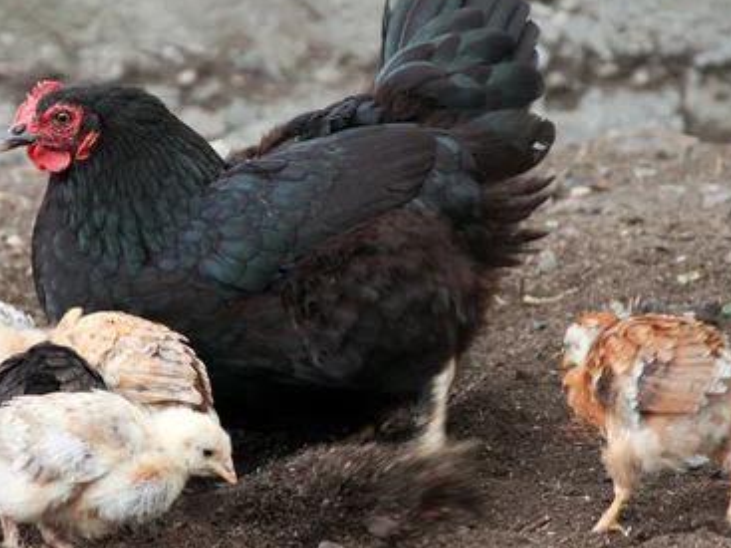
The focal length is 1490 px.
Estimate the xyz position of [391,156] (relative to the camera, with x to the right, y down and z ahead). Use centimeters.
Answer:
(8, -35, 443)

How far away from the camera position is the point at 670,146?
270 inches

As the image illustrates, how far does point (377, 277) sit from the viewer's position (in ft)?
13.6

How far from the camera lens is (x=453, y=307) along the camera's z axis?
4.30 meters

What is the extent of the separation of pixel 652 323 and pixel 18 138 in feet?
6.01

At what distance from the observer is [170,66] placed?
274 inches

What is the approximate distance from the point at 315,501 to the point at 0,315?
1.18m

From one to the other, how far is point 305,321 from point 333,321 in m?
0.08

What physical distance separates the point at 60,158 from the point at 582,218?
8.02ft

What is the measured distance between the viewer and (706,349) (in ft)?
12.1

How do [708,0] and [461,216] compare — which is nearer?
[461,216]

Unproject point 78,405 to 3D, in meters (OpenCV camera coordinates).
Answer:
(-0.65, 0.30, 3.35)

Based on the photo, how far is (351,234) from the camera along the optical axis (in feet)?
13.9

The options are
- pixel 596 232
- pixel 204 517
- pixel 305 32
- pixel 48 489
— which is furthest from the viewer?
pixel 305 32

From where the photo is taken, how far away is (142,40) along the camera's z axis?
6.95m

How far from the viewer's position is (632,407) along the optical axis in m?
3.69

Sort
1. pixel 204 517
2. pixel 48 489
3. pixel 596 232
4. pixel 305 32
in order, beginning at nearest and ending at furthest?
pixel 48 489, pixel 204 517, pixel 596 232, pixel 305 32

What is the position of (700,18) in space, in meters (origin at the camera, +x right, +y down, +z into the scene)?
(1.57, -1.19, 7.03)

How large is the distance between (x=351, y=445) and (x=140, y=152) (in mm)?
1038

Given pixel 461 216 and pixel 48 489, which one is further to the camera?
pixel 461 216

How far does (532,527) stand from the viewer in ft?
12.7

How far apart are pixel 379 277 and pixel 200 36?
3128mm
